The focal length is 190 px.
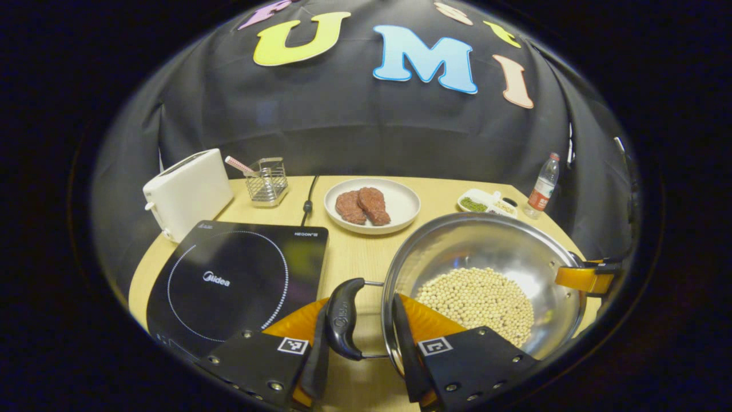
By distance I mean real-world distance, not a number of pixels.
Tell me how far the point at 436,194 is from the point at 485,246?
11.73 inches

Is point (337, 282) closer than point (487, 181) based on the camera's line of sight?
Yes

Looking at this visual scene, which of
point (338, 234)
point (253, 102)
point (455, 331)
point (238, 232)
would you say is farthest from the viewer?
point (253, 102)

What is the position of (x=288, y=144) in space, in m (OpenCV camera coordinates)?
(-0.257, -0.249, 0.538)

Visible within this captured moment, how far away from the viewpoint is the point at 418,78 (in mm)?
420

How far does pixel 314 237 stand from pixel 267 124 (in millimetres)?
499

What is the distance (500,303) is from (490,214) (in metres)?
0.145

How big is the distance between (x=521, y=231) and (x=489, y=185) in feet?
1.513

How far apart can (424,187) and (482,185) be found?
25.2cm

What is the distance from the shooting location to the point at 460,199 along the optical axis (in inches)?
17.16

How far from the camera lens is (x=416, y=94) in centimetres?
45.6

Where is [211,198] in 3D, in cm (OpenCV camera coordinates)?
(-38.7, -3.2, 34.0)

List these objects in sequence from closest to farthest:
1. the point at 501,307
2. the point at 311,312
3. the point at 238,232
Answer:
the point at 311,312
the point at 501,307
the point at 238,232

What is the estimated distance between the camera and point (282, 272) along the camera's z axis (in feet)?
0.647

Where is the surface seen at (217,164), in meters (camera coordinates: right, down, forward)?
(-0.386, -0.135, 0.347)

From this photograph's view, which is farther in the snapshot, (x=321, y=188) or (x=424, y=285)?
(x=321, y=188)

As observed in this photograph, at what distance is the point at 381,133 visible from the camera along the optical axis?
536 mm

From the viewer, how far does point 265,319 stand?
136 mm

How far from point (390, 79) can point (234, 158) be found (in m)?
0.625

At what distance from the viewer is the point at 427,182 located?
56.1 cm

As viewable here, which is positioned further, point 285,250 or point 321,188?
point 321,188

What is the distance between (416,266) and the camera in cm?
19.5

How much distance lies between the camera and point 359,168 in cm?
60.6
